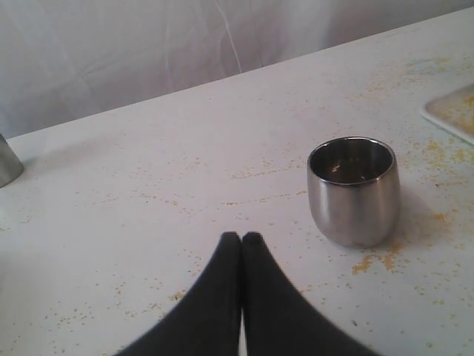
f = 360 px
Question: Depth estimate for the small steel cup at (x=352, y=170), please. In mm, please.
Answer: The depth is 324 mm.

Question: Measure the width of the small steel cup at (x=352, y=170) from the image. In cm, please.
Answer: 7.0 cm, roughly.

